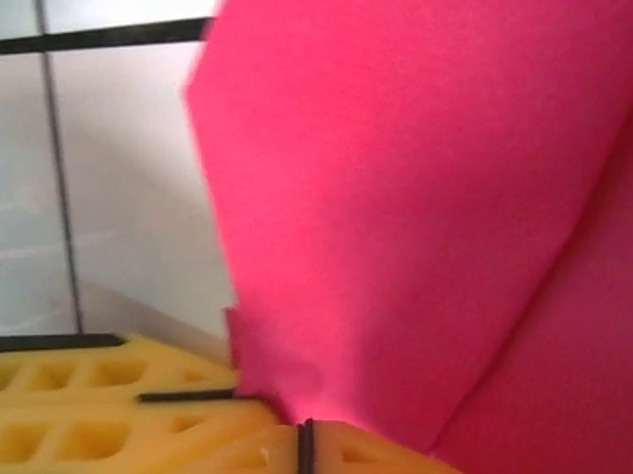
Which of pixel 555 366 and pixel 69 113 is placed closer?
pixel 555 366

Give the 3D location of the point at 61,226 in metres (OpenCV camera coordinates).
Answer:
(-0.065, -0.003, 0.163)

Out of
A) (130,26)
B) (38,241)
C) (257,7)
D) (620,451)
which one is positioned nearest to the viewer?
(620,451)

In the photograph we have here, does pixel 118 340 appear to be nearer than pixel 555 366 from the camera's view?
No

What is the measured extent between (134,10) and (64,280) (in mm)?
78

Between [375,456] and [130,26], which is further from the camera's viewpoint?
[130,26]

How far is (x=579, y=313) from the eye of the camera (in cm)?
7.7

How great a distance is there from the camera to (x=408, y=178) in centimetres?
8.3

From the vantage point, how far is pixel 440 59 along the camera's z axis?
0.248 feet

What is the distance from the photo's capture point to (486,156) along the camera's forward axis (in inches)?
2.97

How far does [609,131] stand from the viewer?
69 mm

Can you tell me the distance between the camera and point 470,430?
0.09 metres

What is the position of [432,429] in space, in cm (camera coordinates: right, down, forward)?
(1.7, 2.8, 9.5)

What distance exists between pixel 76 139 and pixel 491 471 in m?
0.11

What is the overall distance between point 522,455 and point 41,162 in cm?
13.3

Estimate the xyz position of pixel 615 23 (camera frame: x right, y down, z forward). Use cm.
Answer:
(3.0, -2.1, 6.5)

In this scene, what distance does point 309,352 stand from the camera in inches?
4.06

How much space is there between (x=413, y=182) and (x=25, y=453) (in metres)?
0.07

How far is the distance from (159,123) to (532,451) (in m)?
0.09

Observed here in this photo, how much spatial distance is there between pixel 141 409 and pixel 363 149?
57mm

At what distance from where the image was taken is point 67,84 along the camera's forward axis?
0.477ft

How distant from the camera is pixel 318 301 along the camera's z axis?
0.330ft

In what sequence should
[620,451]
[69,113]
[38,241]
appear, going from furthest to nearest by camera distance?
[38,241], [69,113], [620,451]
